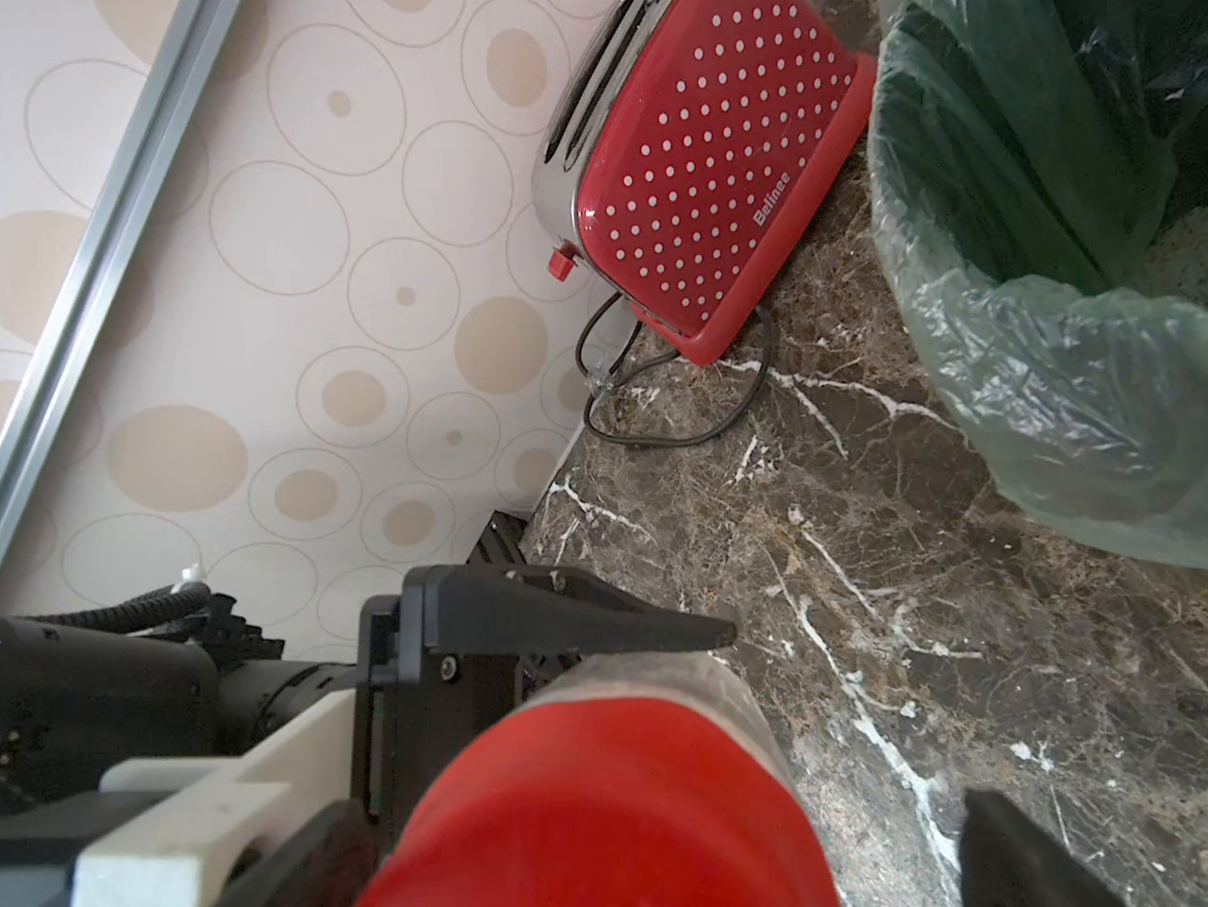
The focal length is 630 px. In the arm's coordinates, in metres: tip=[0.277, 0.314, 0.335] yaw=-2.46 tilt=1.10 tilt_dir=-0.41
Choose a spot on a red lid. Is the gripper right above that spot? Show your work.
Red lid: at (594, 886)
Spot straight below the gripper: (667, 830)
Error right in the picture ≈ 0.009 m (measured parallel to the ground, though from here the point appears left of the landing spot)
Error up in the picture ≈ -0.005 m
Picture right, in the arm's axes = (cos(yaw), sin(yaw)) = (cos(-2.46), sin(-2.46)) = (-0.777, -0.630)
Picture up, in the arm's axes = (-sin(yaw), cos(yaw)) = (0.630, -0.777)
Move = error right × picture right + error up × picture up = 0.009 × (-0.777, -0.630) + (-0.005) × (0.630, -0.777) = (-0.010, -0.002) m
New position = tip + move = (0.277, 0.314) + (-0.010, -0.002) = (0.267, 0.312) m
Distance to move = √((-0.010)² + (-0.002)²) = 0.010 m
Lined up (within 0.02 m)? 0.010 < 0.02, so yes
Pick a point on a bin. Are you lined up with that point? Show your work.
Bin: at (1134, 398)
Spot straight below the gripper: (667, 830)
Error right in the picture ≈ 0.068 m
Error up in the picture ≈ 0.080 m
Picture right, in the arm's axes = (cos(yaw), sin(yaw)) = (cos(-2.46), sin(-2.46)) = (-0.777, -0.630)
Picture up, in the arm's axes = (-sin(yaw), cos(yaw)) = (0.630, -0.777)
Move = error right × picture right + error up × picture up = 0.068 × (-0.777, -0.630) + 0.080 × (0.630, -0.777) = (-0.002, -0.105) m
New position = tip + move = (0.277, 0.314) + (-0.002, -0.105) = (0.275, 0.209) m
Distance to move = √((-0.002)² + (-0.105)²) = 0.105 m
Lined up (within 0.02 m)? 0.105 ≥ 0.02, so no
